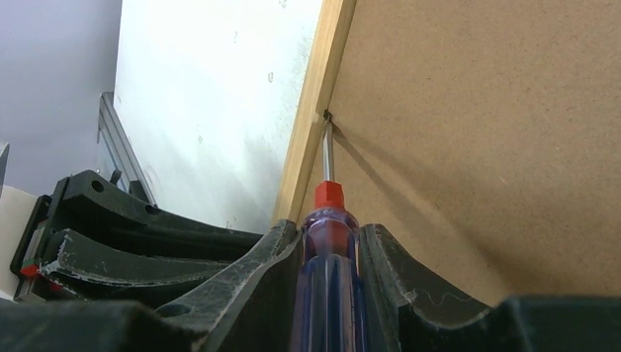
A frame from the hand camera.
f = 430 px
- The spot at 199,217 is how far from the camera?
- 398 mm
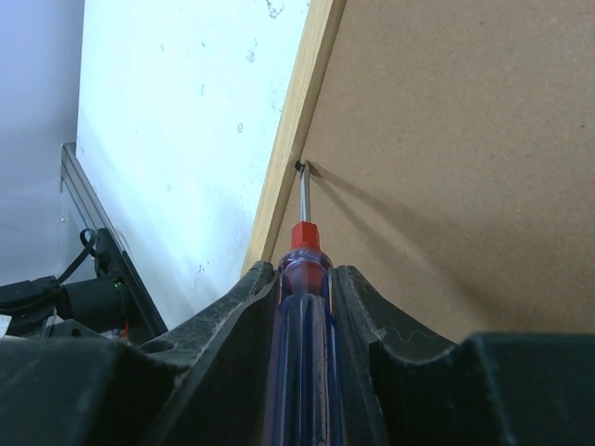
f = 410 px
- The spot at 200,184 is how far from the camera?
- 331 mm
